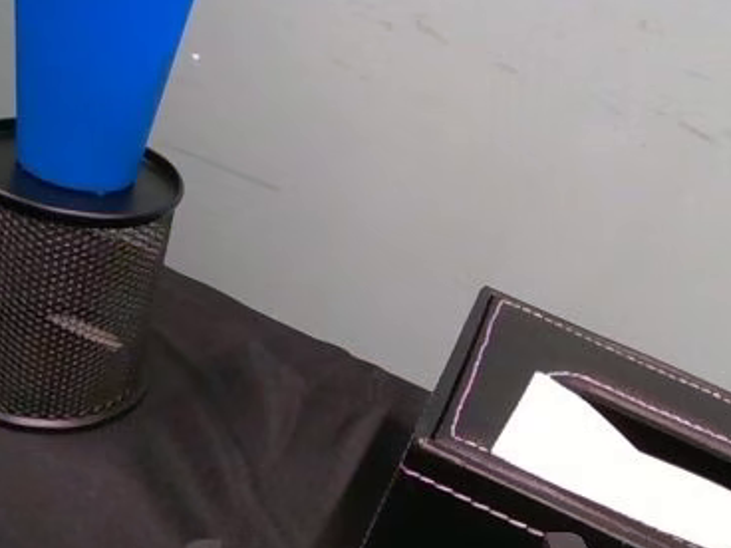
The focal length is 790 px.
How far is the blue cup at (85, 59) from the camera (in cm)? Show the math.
Real size ≈ 5.0 cm
Edges: (16, 37), (163, 85)
Size in pixels = √((163 - 16)² + (85 - 37)²) = 155 px
Distance = focal length · real size / size in pixels = 790 · 5.0 / 155 = 25.5 cm
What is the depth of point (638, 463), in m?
0.236
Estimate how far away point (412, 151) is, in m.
0.683
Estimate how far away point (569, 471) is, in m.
0.221
